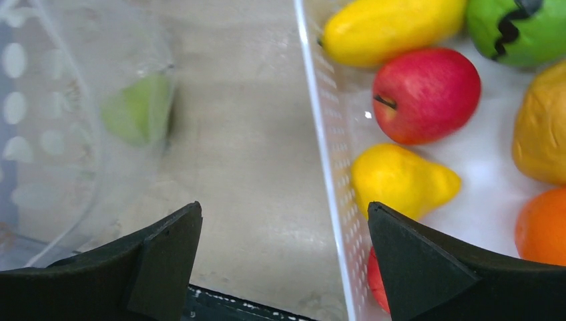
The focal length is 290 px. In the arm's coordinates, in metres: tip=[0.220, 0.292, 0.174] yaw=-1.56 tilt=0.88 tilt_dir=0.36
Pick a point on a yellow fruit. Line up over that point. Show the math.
Yellow fruit: at (398, 180)
Where the gripper would land: (347, 189)
Error right in the picture ≈ 0.052 m
Error up in the picture ≈ 0.013 m
Picture right, in the arm's axes = (cos(yaw), sin(yaw)) = (cos(-1.56), sin(-1.56)) = (0.011, -1.000)
Picture up, in the arm's axes = (-sin(yaw), cos(yaw)) = (1.000, 0.011)
Move = error right × picture right + error up × picture up = 0.052 × (0.011, -1.000) + 0.013 × (1.000, 0.011) = (0.014, -0.052) m
New position = tip + move = (0.220, 0.292) + (0.014, -0.052) = (0.234, 0.240) m
Distance to move = √(0.014² + (-0.052)²) = 0.054 m
Lined up to begin with (within 0.02 m)? 0.054 ≥ 0.02, so no
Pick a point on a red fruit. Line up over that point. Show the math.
Red fruit: at (427, 83)
Where the gripper would land: (347, 189)
Error right in the picture ≈ 0.071 m
Error up in the picture ≈ 0.079 m
Picture right, in the arm's axes = (cos(yaw), sin(yaw)) = (cos(-1.56), sin(-1.56)) = (0.011, -1.000)
Picture up, in the arm's axes = (-sin(yaw), cos(yaw)) = (1.000, 0.011)
Move = error right × picture right + error up × picture up = 0.071 × (0.011, -1.000) + 0.079 × (1.000, 0.011) = (0.080, -0.070) m
New position = tip + move = (0.220, 0.292) + (0.080, -0.070) = (0.300, 0.222) m
Distance to move = √(0.080² + (-0.070)²) = 0.106 m
Lined up to begin with (within 0.02 m)? 0.106 ≥ 0.02, so no
